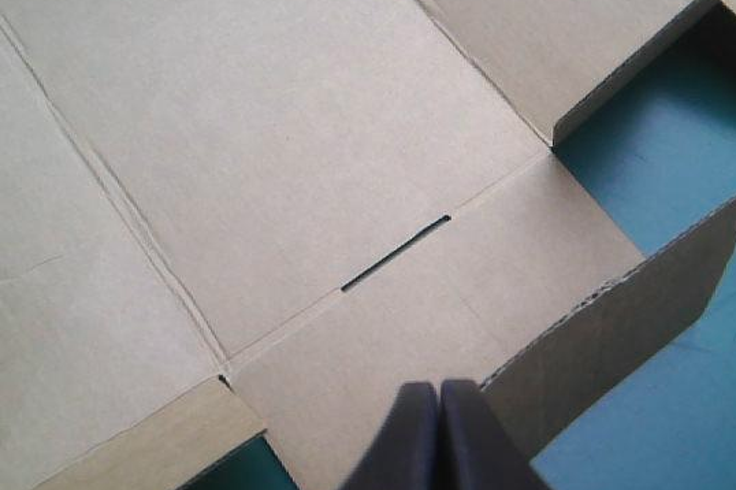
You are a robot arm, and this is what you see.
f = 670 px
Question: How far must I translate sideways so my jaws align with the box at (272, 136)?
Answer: left: 3.0in

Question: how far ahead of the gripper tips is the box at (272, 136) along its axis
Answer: 8.7in

